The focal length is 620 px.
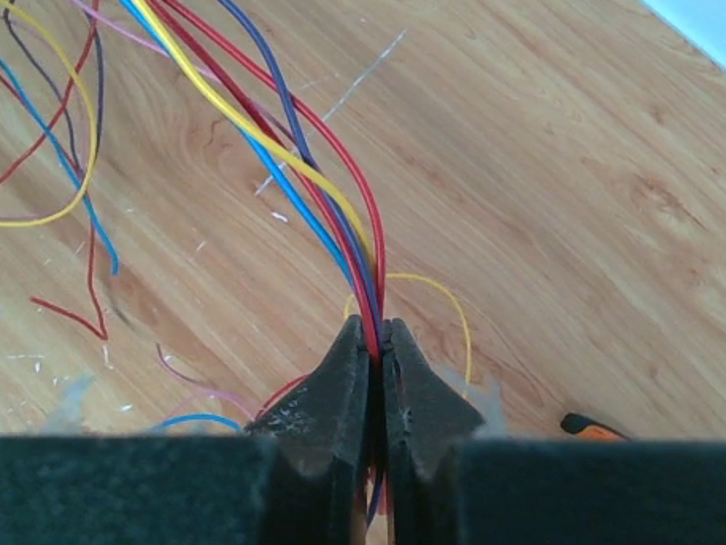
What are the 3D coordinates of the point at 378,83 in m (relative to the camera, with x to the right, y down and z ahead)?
(0.011, -0.124, 0.401)

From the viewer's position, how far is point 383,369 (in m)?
0.110

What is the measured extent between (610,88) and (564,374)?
223 millimetres

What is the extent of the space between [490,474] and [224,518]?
0.046 feet

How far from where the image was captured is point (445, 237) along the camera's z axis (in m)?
0.369

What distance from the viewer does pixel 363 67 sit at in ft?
1.322

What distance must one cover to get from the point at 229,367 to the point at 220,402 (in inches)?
0.70

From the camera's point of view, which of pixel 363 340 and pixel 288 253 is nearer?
pixel 363 340

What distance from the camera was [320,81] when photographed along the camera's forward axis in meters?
0.392

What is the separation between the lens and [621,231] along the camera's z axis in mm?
396

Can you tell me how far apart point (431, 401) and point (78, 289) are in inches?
10.67

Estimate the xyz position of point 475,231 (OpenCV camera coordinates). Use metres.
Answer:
(0.069, -0.025, 0.374)

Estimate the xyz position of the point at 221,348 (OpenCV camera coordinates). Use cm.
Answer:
(-7.2, 3.9, 31.9)

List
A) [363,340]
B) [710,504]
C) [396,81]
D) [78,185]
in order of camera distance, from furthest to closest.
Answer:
1. [396,81]
2. [78,185]
3. [363,340]
4. [710,504]

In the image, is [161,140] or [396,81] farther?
[396,81]

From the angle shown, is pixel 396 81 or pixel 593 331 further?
pixel 396 81

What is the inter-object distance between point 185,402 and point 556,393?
200mm

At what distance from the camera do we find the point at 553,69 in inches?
17.22

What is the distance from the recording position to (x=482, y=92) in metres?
0.416

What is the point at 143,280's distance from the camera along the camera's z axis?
1.064ft

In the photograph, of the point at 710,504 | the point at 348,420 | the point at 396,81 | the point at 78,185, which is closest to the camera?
the point at 710,504

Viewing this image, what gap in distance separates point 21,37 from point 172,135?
0.109m

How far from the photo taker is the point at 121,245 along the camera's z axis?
1.078 feet
